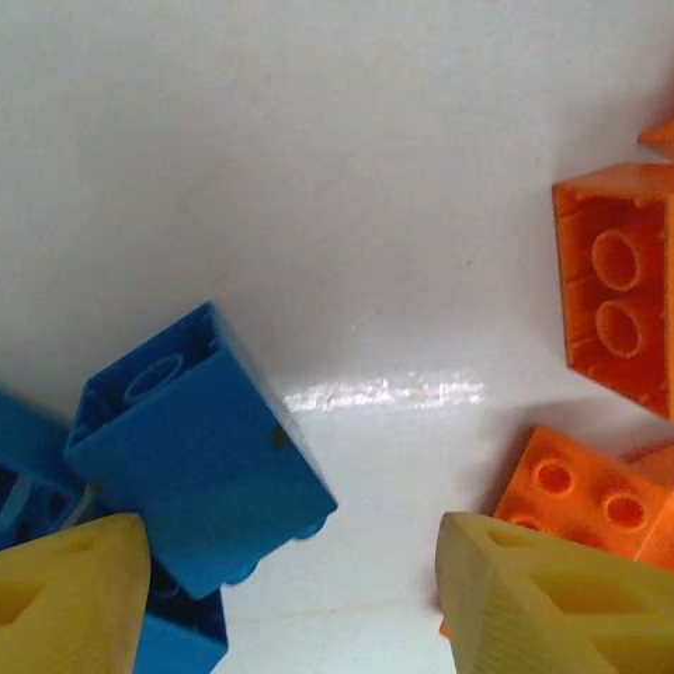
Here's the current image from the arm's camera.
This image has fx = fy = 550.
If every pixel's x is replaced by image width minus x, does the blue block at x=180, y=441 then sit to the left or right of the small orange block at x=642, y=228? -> Right.
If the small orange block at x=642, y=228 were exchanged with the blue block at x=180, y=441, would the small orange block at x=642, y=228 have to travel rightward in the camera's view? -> No.
